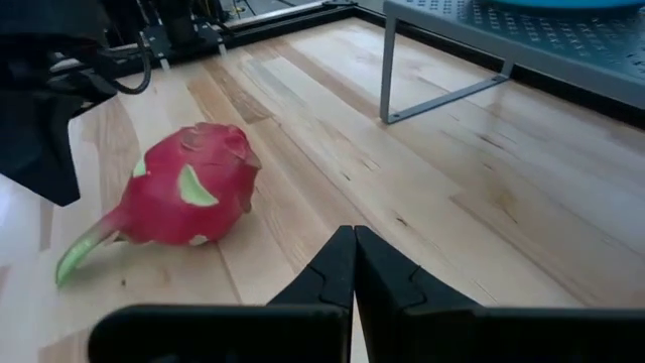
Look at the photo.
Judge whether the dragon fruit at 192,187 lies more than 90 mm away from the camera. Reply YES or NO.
YES
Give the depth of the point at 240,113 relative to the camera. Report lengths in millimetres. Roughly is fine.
Roughly 449 mm
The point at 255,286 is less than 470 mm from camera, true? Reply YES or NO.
YES
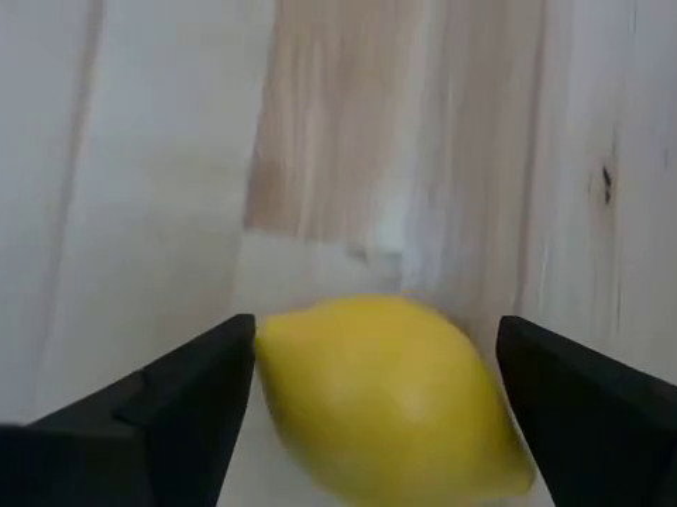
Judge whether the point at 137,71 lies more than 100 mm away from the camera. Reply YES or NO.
YES
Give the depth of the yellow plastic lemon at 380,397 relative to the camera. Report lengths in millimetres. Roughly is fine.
Roughly 89 mm
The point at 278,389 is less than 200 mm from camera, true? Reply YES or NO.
YES
